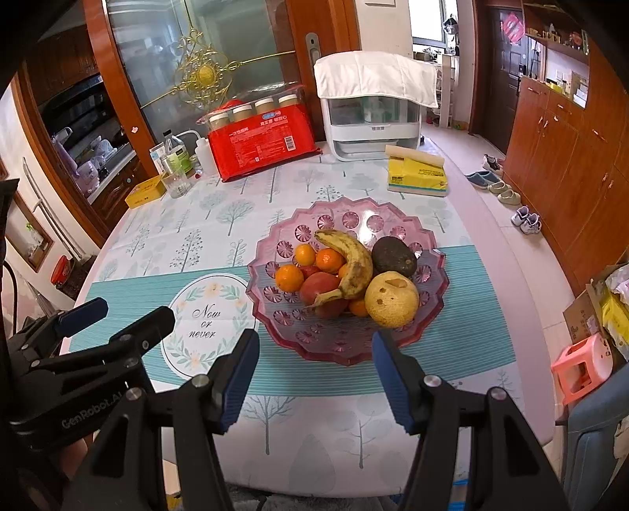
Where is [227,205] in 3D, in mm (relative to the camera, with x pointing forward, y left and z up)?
(568, 223, 166)

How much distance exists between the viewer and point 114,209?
1.219 m

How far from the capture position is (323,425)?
25.9cm

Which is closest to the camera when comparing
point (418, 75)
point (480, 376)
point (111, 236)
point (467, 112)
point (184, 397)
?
point (184, 397)

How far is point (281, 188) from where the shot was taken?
57.0 centimetres

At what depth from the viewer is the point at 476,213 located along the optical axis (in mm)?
434

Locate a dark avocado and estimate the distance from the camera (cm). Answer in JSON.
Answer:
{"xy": [394, 256], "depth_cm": 30.8}

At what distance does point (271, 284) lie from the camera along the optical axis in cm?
34.5

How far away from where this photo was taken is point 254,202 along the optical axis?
555 millimetres

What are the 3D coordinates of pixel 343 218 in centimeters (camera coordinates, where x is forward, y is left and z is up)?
(40.6, -4.9, 9.0)

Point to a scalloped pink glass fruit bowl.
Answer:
(354, 220)

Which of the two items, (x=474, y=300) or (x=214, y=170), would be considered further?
(x=214, y=170)

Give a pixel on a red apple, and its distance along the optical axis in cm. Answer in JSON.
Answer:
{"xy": [320, 289], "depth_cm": 30.9}

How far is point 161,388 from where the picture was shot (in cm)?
30.7

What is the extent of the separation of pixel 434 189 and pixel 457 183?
0.345 ft

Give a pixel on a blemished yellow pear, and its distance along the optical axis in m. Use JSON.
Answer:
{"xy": [391, 300], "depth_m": 0.254}

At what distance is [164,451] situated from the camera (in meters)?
0.240

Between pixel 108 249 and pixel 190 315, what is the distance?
52.5 centimetres

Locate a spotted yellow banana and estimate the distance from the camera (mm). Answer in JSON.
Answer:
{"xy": [352, 263], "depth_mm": 308}

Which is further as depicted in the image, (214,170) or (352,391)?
(214,170)

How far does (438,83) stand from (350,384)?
11.034 feet

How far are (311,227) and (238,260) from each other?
15.7 centimetres
